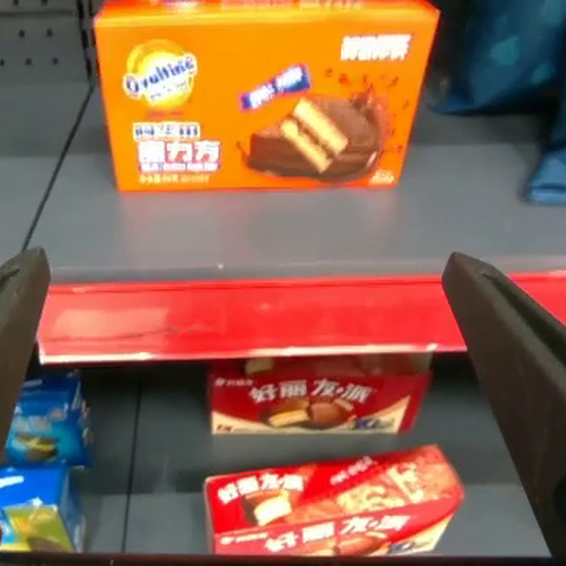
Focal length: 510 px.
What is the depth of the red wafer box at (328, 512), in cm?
50.2
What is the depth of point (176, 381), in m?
0.743
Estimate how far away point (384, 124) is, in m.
0.301
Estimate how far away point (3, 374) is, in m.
0.095
